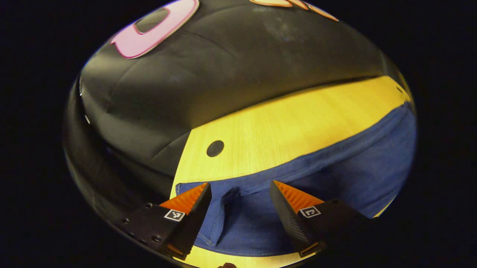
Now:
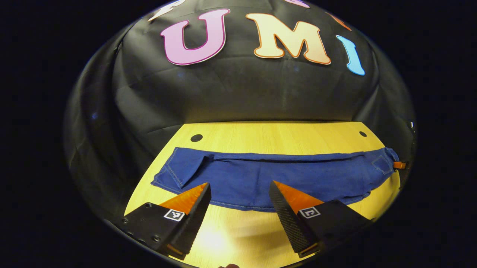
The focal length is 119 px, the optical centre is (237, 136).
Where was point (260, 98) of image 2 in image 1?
[253, 59]
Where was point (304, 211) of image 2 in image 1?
on the gripper
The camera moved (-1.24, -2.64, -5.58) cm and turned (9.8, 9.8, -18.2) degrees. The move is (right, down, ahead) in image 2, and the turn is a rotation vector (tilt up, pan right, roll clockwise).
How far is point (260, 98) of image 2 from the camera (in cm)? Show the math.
Same point in image 1: (253, 59)
Lens distortion: too large to triangulate
Estimated depth ≈ 33.1 cm
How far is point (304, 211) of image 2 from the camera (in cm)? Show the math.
Same point in image 1: it moves with the camera, so can't triangulate
Estimated depth ≈ 6.2 cm
